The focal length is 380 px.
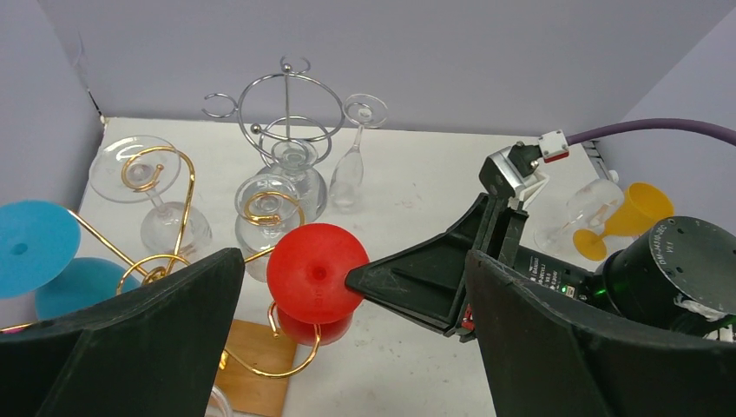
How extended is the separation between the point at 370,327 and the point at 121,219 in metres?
0.466

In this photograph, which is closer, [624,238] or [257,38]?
[257,38]

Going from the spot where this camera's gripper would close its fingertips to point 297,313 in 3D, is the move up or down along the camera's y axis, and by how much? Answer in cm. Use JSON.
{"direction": "down", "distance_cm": 5.4}

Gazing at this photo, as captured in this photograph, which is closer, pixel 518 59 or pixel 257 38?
pixel 257 38

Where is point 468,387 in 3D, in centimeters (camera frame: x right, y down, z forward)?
(16.3, 27.7, 59.6)

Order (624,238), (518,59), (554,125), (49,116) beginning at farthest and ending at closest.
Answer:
(554,125) > (624,238) > (518,59) > (49,116)

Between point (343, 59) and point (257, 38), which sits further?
point (343, 59)

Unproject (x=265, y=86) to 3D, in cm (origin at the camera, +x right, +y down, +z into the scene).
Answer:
(-19.9, -25.0, 73.9)

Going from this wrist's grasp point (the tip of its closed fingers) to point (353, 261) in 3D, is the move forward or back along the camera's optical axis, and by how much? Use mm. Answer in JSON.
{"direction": "forward", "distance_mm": 133}

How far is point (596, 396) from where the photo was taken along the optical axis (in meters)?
0.064

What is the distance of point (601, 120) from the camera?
3.076 feet

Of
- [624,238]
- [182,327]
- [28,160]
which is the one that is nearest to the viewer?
[182,327]

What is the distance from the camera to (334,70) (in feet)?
2.386

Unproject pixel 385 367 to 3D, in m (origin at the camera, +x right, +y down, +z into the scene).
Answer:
(0.031, 0.244, 0.591)

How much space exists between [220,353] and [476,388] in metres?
0.569

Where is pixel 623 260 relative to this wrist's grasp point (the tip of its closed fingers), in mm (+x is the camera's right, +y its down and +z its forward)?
(149, 9, 59)

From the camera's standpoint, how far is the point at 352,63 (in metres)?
0.719

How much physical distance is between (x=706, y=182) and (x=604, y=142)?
27.5 cm

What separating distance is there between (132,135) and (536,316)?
84.4cm

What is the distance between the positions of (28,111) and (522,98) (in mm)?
908

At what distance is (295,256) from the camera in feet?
0.905

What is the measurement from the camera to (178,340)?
0.326 feet

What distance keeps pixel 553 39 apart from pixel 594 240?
1.359 ft

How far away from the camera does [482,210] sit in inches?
10.65

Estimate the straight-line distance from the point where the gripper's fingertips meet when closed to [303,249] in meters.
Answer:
0.136

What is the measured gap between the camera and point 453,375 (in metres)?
0.601

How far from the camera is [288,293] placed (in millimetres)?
268
